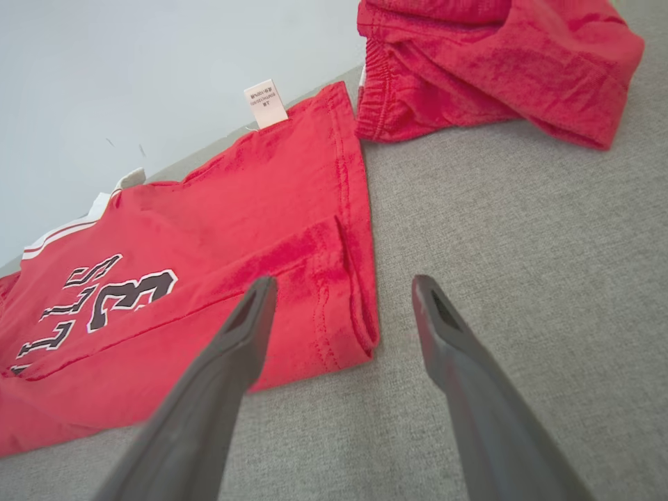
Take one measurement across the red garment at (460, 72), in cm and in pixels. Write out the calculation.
Actual span ≈ 13.8 cm
Edge pixels: (365, 71), (632, 75)
Span in pixels = √((632 - 365)² + (75 - 71)²) = 267 px
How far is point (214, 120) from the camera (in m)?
0.530
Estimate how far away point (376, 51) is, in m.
0.206
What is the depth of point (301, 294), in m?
0.171
